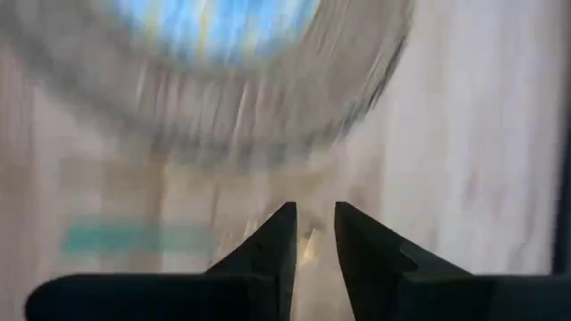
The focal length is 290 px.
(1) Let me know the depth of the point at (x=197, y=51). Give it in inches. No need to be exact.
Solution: 9
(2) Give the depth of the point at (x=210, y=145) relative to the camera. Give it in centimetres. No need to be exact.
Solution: 24
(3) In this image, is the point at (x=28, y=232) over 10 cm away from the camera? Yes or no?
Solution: Yes.
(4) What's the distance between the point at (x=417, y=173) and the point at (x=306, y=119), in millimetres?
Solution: 161
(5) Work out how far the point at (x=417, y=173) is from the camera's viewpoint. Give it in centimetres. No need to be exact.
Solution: 34
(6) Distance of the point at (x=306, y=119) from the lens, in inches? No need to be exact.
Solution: 11
